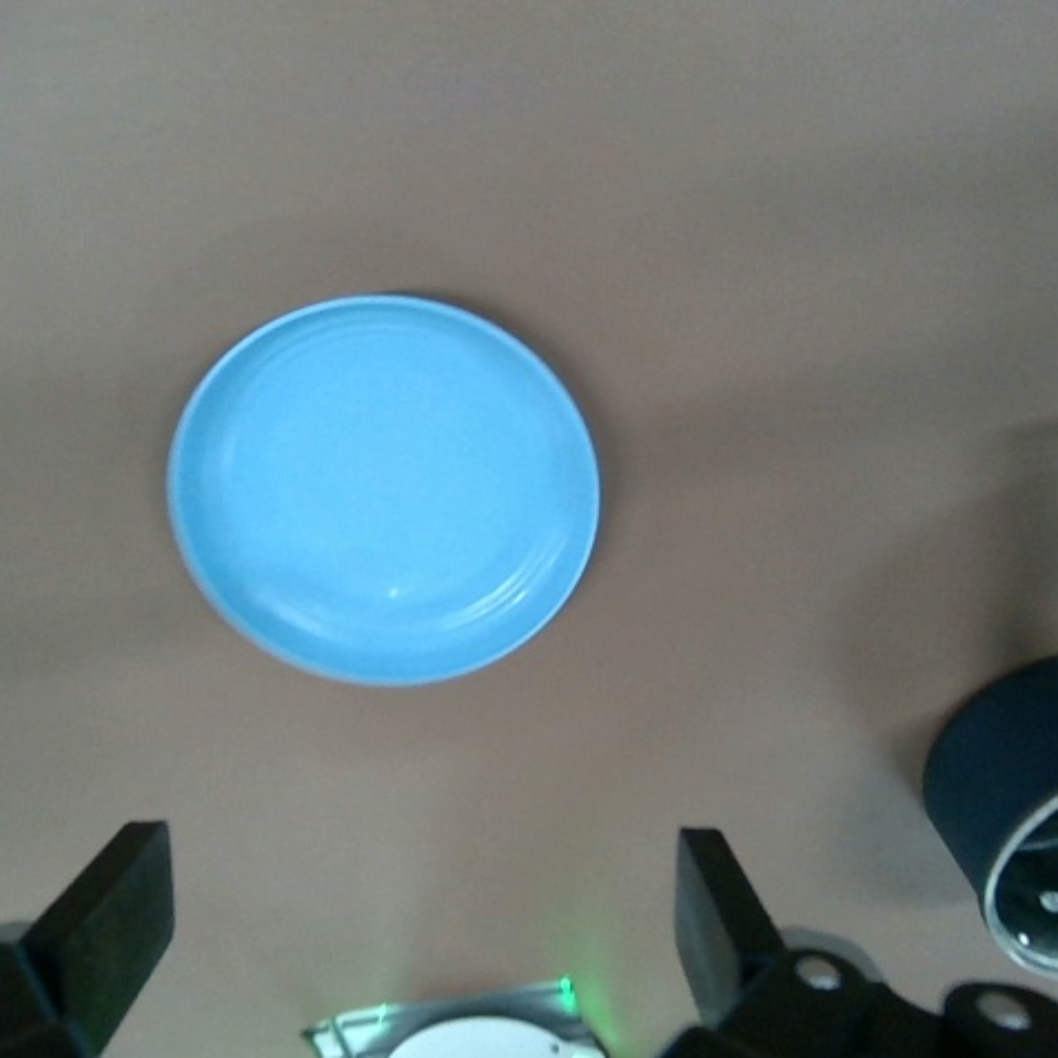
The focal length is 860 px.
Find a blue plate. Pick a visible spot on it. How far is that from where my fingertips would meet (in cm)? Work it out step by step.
Where the fingertips would meet: pixel (432, 848), depth ≈ 16.4 cm
Blue plate: pixel (382, 464), depth ≈ 41.1 cm
Ahead = object depth − fingertip depth = 41.1 − 16.4 = 24.7 cm
Right of the fingertips ≈ -4.0 cm
Down from the fingertips ≈ -9.4 cm
Total distance = √(ahead² + right² + down²) = √(24.7² + (-4.0)² + (-9.4)²) = 26.7 cm
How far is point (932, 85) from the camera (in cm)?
35.1
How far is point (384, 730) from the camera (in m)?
0.49
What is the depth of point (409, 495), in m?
0.42
